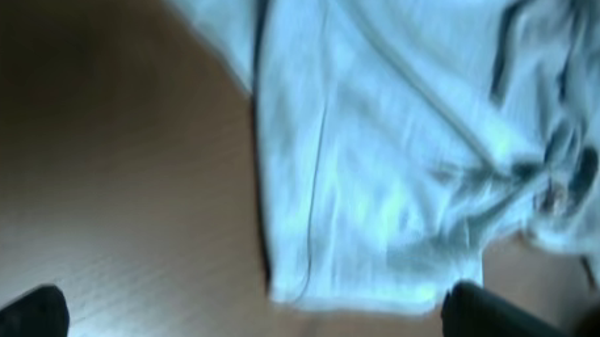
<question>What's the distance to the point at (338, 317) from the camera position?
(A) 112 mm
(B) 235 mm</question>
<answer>(B) 235 mm</answer>
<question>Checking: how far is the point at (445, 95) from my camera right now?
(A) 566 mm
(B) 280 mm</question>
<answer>(B) 280 mm</answer>
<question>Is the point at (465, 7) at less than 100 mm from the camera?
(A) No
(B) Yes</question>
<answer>(A) No</answer>
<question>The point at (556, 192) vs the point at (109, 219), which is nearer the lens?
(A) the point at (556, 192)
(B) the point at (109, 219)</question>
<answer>(B) the point at (109, 219)</answer>
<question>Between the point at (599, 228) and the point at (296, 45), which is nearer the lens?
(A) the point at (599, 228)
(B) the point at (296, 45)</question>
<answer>(B) the point at (296, 45)</answer>
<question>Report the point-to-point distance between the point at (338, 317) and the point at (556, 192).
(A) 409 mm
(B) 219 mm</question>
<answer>(B) 219 mm</answer>
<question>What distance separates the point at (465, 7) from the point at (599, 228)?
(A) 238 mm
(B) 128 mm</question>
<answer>(A) 238 mm</answer>
